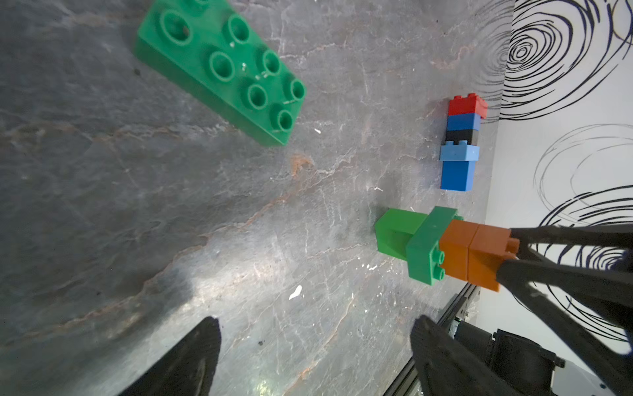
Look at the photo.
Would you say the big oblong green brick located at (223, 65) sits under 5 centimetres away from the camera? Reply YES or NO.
NO
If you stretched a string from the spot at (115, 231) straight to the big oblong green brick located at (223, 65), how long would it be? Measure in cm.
7.3 centimetres
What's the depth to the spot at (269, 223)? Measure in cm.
13.2 centimetres
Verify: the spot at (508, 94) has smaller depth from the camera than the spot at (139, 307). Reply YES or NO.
NO
